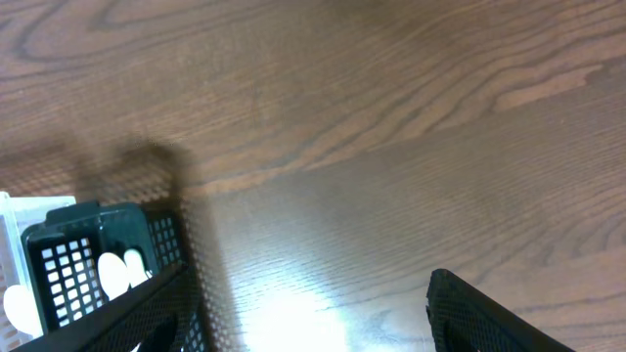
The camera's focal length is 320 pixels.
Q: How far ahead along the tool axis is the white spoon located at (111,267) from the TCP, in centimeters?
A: approx. 21.5 centimeters
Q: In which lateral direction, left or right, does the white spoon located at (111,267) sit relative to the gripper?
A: left
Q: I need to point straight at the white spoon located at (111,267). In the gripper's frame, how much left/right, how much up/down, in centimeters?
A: left by 23.2 centimeters, down by 17.9 centimeters
